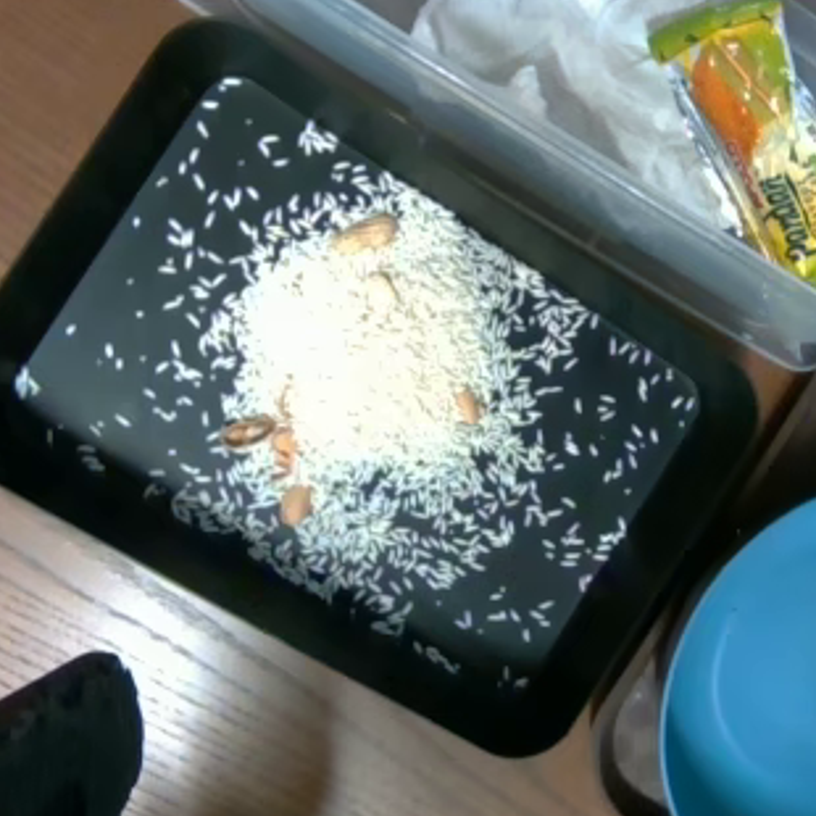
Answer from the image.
Before the grasp: does the tray at 80,390 fit within a 15 inches grip aperture?
[1] No
[2] Yes
2
Length of the tray at 80,390?
[1] 11.6 inches
[2] 7.7 inches
1
What's the range from the camera to the tray at 80,390?
[1] 19.2 inches
[2] 39.9 inches
[3] 13.3 inches
[4] 27.7 inches
3
How far off is the snack wrapper from whoever took this picture?
[1] 105.4 inches
[2] 52.4 inches
[3] 26.0 inches
[4] 12.9 inches
4
